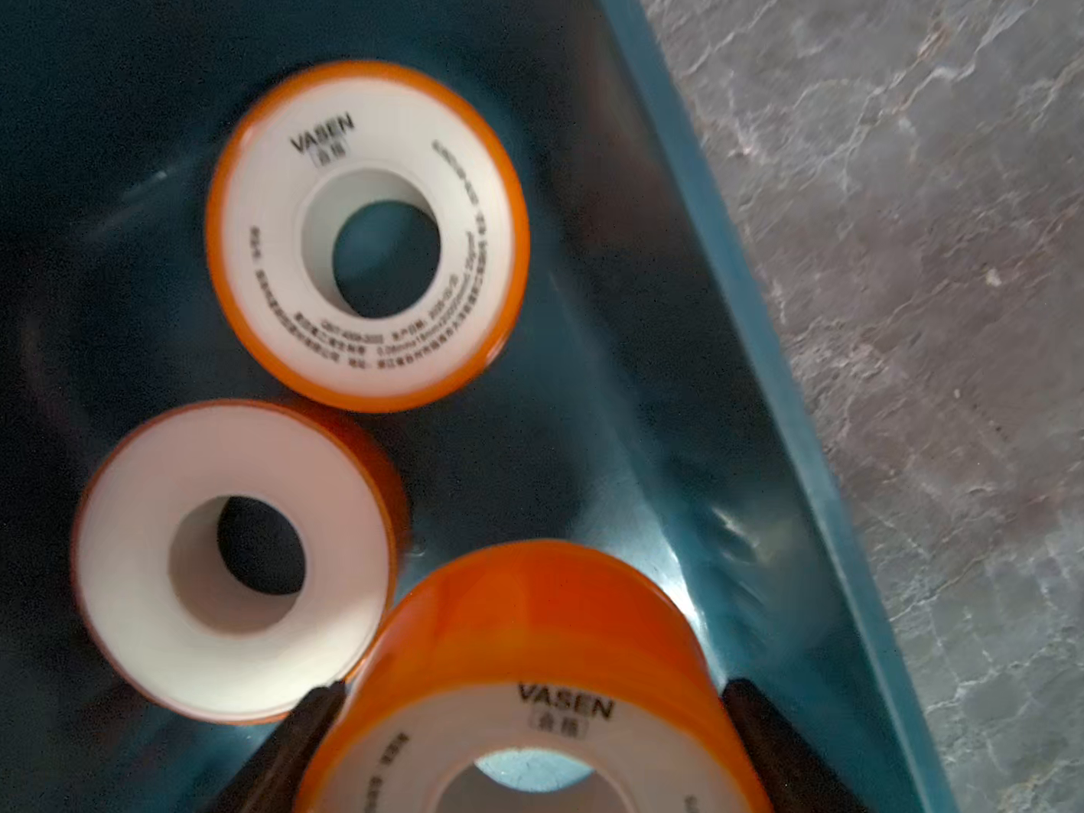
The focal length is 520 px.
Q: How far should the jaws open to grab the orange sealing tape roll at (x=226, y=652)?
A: 7.0 centimeters
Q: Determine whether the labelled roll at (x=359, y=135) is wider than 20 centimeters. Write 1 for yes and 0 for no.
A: 0
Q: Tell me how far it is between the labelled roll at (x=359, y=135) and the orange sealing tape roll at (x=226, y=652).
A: 11.1 centimeters
